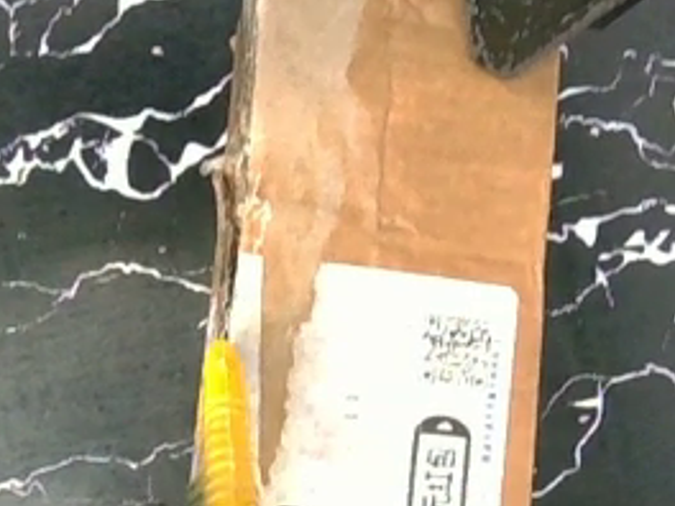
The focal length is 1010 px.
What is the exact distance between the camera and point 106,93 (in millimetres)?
300

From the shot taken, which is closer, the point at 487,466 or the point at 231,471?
the point at 231,471

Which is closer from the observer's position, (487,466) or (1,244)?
(487,466)

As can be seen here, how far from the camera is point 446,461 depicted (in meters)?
0.219

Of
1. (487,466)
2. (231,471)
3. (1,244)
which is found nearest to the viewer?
(231,471)

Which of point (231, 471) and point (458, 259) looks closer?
point (231, 471)

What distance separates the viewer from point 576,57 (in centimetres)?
32.5

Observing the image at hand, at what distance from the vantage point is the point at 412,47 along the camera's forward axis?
0.238m

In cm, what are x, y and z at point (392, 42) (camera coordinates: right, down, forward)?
(1.2, -4.7, 23.7)

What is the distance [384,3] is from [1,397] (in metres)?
0.149

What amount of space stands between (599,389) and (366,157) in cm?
12.1

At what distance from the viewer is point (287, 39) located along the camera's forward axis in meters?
0.233

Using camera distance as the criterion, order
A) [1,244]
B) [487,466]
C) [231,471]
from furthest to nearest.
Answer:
[1,244] > [487,466] > [231,471]

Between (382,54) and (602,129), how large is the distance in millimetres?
111

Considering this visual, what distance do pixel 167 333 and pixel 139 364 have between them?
1.2 cm

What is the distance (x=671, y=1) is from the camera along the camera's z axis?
0.334 metres

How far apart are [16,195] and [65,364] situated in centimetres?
5.1

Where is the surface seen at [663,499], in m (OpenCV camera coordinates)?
(0.097, 0.074, 0.302)

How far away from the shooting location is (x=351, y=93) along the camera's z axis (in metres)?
0.234

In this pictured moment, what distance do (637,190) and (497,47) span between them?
10.8 centimetres

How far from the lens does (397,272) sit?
0.225 meters

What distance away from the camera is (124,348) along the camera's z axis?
11.24 inches

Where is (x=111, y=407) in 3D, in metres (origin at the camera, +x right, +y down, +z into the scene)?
(-0.065, 0.044, 0.281)
